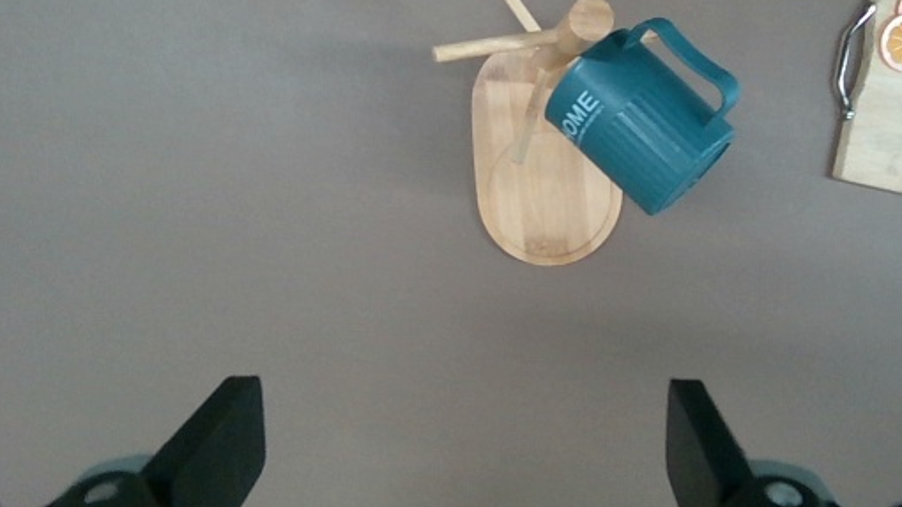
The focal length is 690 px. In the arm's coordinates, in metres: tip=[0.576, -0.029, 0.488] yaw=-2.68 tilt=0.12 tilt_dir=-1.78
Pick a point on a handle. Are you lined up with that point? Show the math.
Handle: pixel (704, 73)
Where the gripper would land: (459, 230)
Gap right in the image ~ 0.143 m
Gap up in the image ~ 0.113 m
Image right, in the arm's axes = (cos(yaw), sin(yaw)) = (cos(-2.68), sin(-2.68)) = (-0.895, -0.445)
Image up, in the arm's axes = (-sin(yaw), cos(yaw)) = (0.445, -0.895)
Move = gap right * image right + gap up * image up = 0.143 * (-0.895, -0.445) + 0.113 * (0.445, -0.895) = (-0.078, -0.165) m
New position = tip + move = (0.576, -0.029) + (-0.078, -0.165) = (0.498, -0.194) m
Length of the move = sqrt((-0.078)**2 + (-0.165)**2) = 0.183 m
Lined up (within 0.02 m)? 0.183 >= 0.02, so no
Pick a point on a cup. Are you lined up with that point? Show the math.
Cup: pixel (634, 117)
Where the gripper would land: (459, 230)
Gap right in the image ~ 0.105 m
Gap up in the image ~ 0.088 m
Image right, in the arm's axes = (cos(yaw), sin(yaw)) = (cos(-2.68), sin(-2.68)) = (-0.895, -0.445)
Image up, in the arm's axes = (-sin(yaw), cos(yaw)) = (0.445, -0.895)
Move = gap right * image right + gap up * image up = 0.105 * (-0.895, -0.445) + 0.088 * (0.445, -0.895) = (-0.055, -0.125) m
New position = tip + move = (0.576, -0.029) + (-0.055, -0.125) = (0.521, -0.154) m
Length of the move = sqrt((-0.055)**2 + (-0.125)**2) = 0.137 m
Lined up (within 0.02 m)? 0.137 >= 0.02, so no
